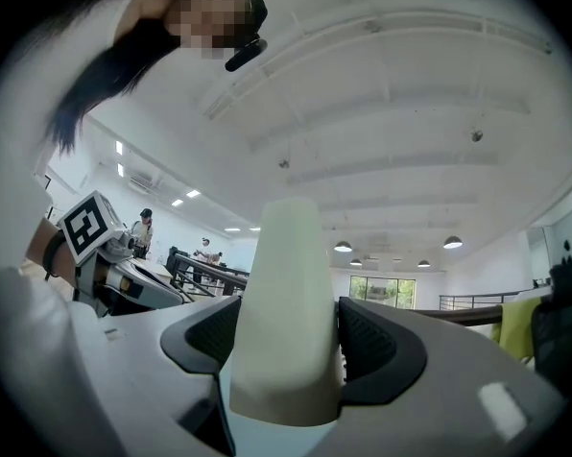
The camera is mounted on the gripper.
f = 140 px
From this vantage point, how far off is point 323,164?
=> ~3155 millimeters
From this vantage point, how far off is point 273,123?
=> ~2377 millimeters
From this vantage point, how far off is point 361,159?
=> ~2773 millimeters
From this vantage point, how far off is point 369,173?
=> ~3013 millimeters
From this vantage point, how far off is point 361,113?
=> ~1835 millimeters
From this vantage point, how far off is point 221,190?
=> ~2652 millimeters
